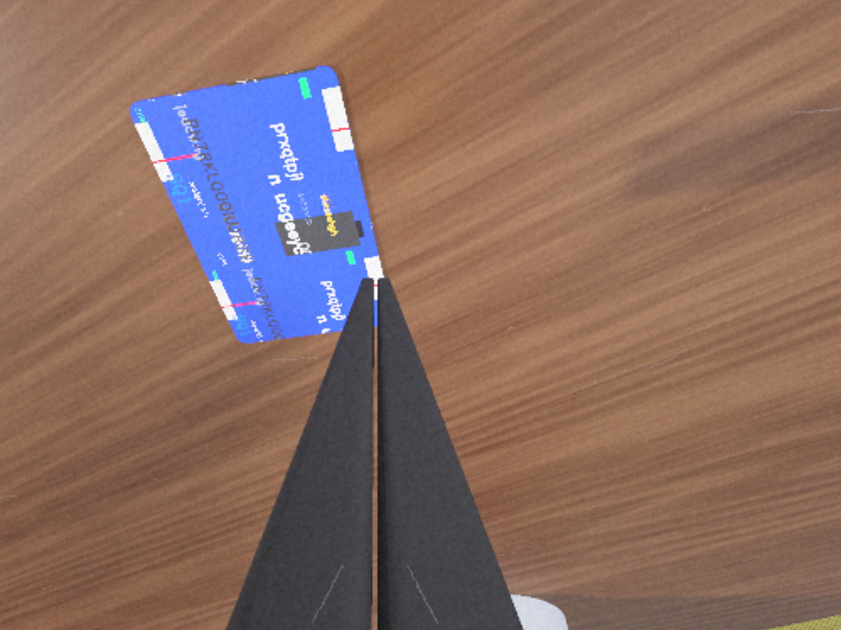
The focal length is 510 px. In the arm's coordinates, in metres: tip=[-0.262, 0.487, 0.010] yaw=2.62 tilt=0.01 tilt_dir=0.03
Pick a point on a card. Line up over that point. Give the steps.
Card: pixel (268, 197)
Where the gripper would land: (377, 217)
Error right in the picture ≈ -0.030 m
Error up in the picture ≈ 0.007 m
Picture right, in the arm's axes = (cos(yaw), sin(yaw)) = (cos(2.62), sin(2.62)) = (-0.867, 0.498)
Picture up, in the arm's axes = (-sin(yaw), cos(yaw)) = (-0.498, -0.867)
Move = error right * picture right + error up * picture up = -0.030 * (-0.867, 0.498) + 0.007 * (-0.498, -0.867) = (0.023, -0.021) m
New position = tip + move = (-0.262, 0.487) + (0.023, -0.021) = (-0.239, 0.466) m
Distance to move = sqrt(0.023^2 + (-0.021)^2) = 0.031 m
Lined up already (within 0.02 m)? 0.031 >= 0.02, so no
